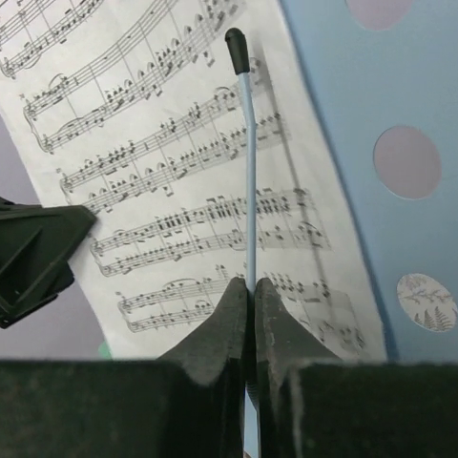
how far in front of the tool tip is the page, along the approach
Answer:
9.8 centimetres.
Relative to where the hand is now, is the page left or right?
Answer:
Left.
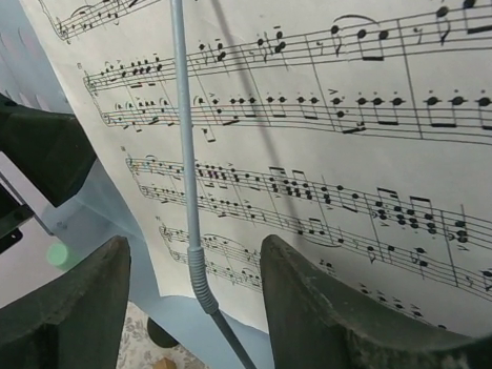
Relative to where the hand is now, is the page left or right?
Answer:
Right.
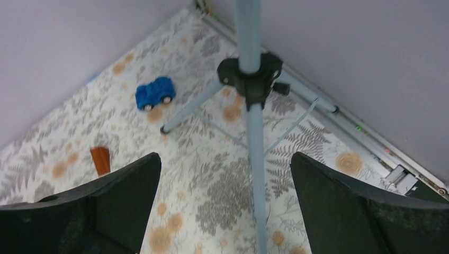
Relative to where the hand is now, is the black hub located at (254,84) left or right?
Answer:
Right.
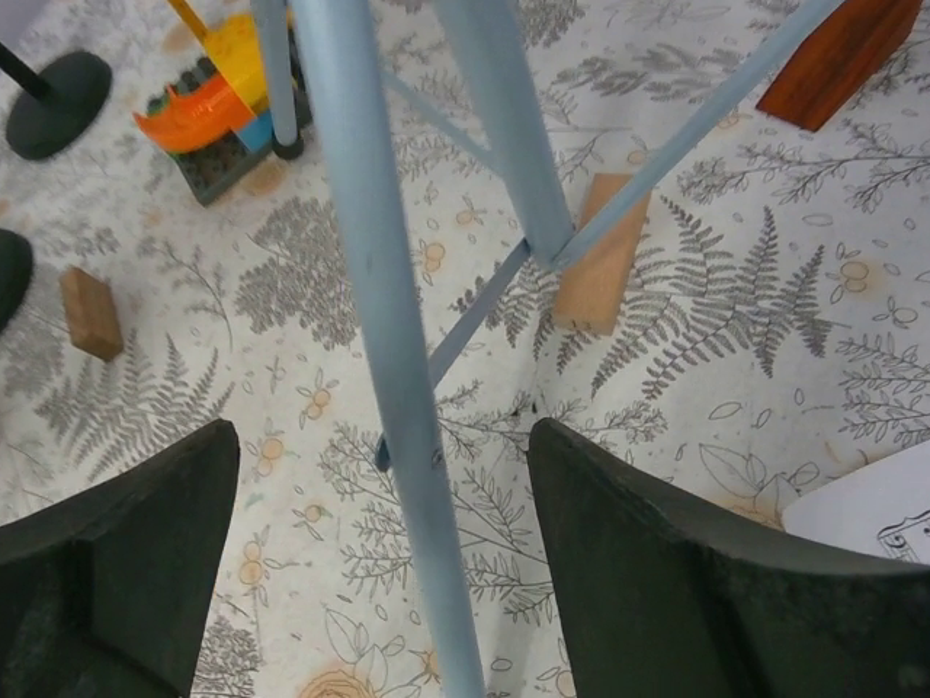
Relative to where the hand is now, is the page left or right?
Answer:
Right.
